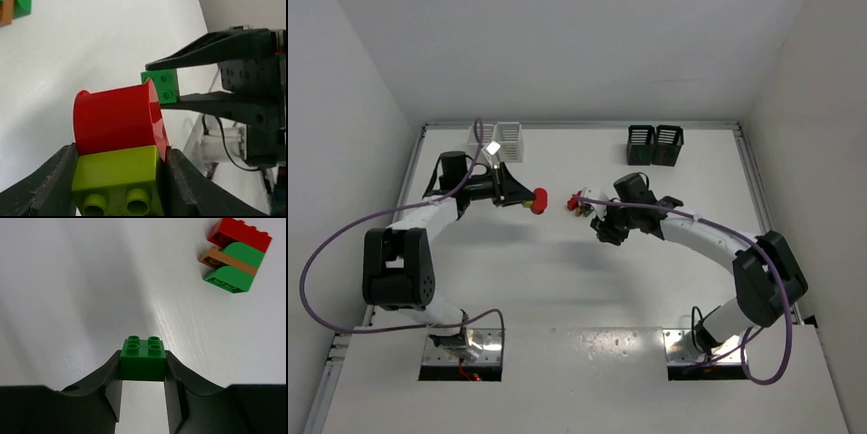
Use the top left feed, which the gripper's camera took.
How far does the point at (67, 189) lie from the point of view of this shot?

11.6 cm

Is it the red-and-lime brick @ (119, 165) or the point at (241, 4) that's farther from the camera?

the point at (241, 4)

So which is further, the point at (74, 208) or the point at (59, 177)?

the point at (74, 208)

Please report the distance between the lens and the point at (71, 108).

38.4 cm

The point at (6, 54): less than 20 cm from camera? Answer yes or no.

no

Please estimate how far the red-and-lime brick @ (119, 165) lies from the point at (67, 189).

2.1 cm

